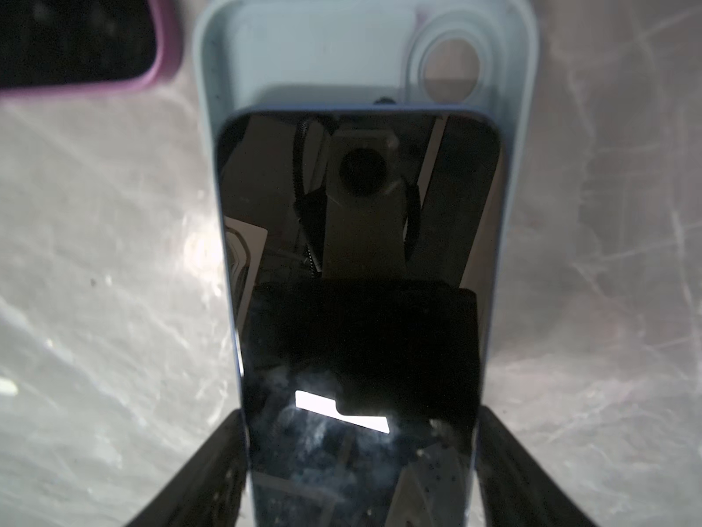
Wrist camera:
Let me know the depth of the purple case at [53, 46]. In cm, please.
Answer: roughly 6.8 cm
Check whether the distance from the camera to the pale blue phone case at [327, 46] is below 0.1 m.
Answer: yep
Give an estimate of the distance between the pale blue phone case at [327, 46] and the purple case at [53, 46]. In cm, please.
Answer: roughly 6.3 cm
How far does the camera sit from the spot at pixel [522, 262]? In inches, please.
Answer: roughly 3.6 in
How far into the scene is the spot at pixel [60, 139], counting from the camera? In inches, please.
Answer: roughly 3.3 in
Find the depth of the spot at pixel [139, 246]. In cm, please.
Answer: roughly 9.6 cm
